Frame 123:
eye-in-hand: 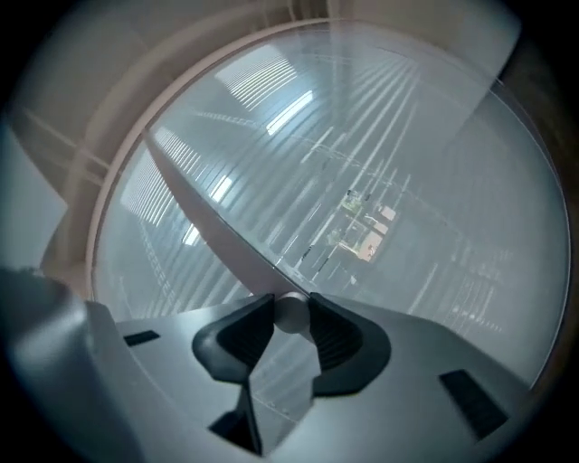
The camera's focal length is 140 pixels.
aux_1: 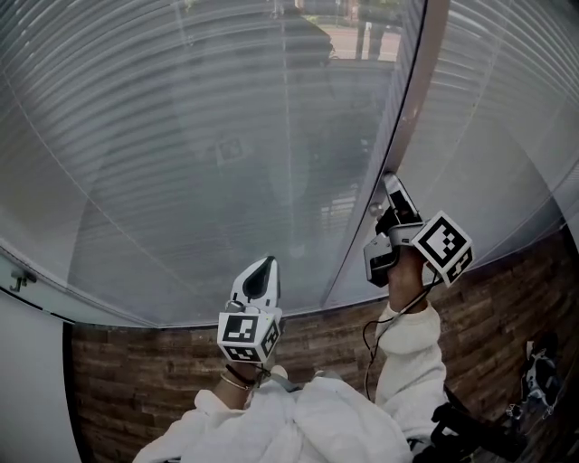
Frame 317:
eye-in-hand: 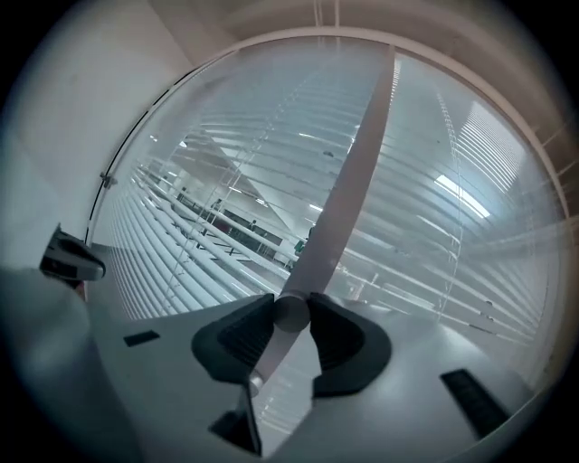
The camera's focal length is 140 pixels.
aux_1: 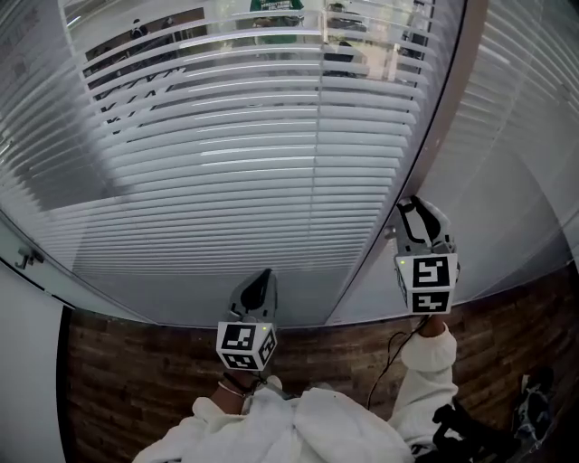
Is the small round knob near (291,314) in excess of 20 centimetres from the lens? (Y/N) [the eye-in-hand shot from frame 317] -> N
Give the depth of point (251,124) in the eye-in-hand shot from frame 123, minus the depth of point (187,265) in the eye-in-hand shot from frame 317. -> 3.4 centimetres
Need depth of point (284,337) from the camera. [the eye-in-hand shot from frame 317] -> ~11.3 centimetres
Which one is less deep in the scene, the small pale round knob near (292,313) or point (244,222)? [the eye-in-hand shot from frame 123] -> the small pale round knob near (292,313)
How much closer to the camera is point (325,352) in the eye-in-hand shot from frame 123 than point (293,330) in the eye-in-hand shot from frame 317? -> 3.0 centimetres
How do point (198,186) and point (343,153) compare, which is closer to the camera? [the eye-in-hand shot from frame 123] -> point (343,153)
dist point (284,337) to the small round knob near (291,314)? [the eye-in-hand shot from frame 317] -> ~3.5 centimetres
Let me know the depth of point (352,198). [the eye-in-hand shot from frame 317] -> ~12.5 centimetres
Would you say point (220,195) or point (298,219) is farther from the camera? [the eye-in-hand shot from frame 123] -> point (220,195)
